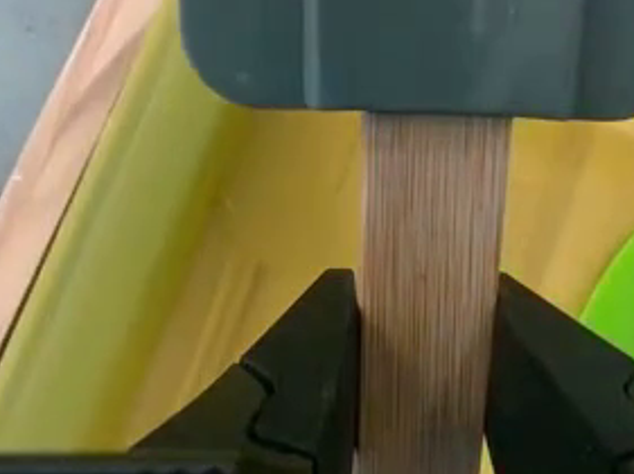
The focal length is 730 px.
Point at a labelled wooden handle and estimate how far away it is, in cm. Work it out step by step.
Pixel: (436, 181)
Opposite edges: (364, 352), (488, 355)
Apparent size = sqrt((488 - 364)**2 + (355 - 352)**2) = 124 px
Actual size ~ 1.5 cm
Distance = focal length * actual size / apparent size = 730 * 1.5 / 124 = 8.8 cm
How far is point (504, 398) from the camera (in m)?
0.09
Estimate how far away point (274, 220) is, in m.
0.19
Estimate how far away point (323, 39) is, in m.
0.08
